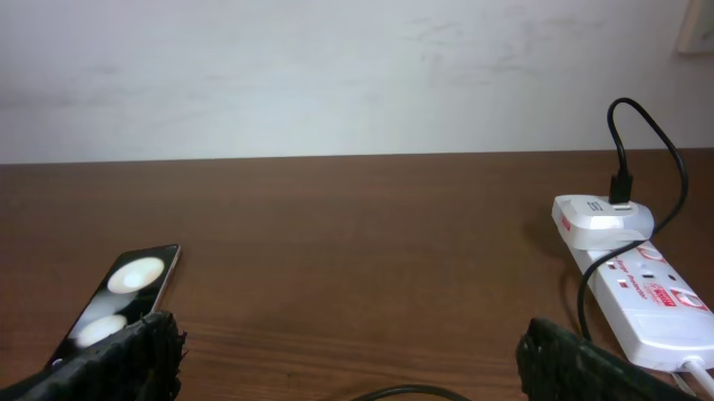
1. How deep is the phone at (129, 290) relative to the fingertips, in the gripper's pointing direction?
0.220 m from the fingertips.
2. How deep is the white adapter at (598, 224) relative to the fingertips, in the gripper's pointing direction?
0.208 m from the fingertips.
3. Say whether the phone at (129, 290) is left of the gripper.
yes
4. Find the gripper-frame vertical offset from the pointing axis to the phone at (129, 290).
In the gripper's own frame, the vertical correction needed to align with the phone at (129, 290) is 0.165 m down.
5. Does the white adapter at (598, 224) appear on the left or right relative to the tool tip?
Easy: right.
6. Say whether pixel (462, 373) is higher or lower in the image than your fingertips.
In the image, pixel (462, 373) appears lower than the fingertips.
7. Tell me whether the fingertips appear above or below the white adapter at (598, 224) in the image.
The fingertips appear below the white adapter at (598, 224) in the image.
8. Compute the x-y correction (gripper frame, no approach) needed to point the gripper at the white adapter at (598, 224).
It's 0.214 m to the right and 0.080 m down.
